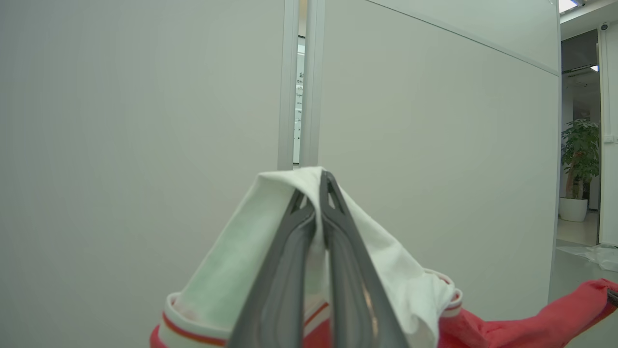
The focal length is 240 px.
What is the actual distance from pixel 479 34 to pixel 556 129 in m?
0.453

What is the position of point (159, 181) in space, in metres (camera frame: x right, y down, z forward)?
(-0.245, 0.025, 0.384)

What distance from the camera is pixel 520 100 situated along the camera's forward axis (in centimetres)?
67.9

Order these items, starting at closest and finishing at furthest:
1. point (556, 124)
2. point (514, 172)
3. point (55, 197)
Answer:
point (55, 197) < point (514, 172) < point (556, 124)

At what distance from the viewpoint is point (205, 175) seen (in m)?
0.408

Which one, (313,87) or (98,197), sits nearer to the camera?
(98,197)

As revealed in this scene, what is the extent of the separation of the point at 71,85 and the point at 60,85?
1.5cm

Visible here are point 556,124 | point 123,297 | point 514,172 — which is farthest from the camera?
point 556,124

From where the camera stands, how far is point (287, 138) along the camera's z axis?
45.9cm

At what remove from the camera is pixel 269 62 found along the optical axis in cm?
44.4

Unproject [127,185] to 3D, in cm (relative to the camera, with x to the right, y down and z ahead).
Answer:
(-28.8, 3.0, 36.9)

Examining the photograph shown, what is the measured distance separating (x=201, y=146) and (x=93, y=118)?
161 millimetres

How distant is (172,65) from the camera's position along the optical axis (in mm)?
390

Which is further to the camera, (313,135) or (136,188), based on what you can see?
(313,135)

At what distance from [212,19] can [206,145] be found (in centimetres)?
22.2

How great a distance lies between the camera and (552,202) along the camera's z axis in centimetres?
74.1

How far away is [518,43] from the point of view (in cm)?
67.0

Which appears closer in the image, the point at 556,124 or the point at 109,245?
the point at 109,245

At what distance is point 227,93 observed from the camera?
1.380 ft

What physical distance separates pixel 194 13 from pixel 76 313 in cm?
52.2

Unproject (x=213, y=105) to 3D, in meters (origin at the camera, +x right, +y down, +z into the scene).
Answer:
(-0.167, -0.107, 0.413)

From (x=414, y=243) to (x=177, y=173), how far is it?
1.723ft

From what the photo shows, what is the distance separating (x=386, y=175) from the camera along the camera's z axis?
1.734ft
